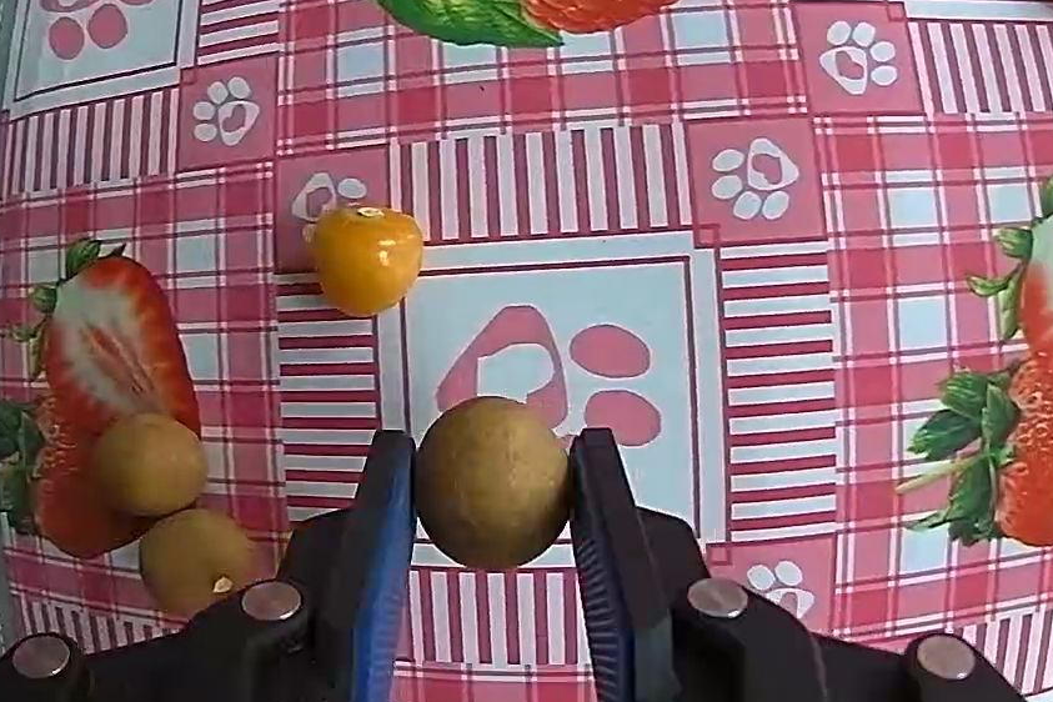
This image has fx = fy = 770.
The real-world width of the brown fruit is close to 0.02 m.
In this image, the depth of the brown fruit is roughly 0.10 m.
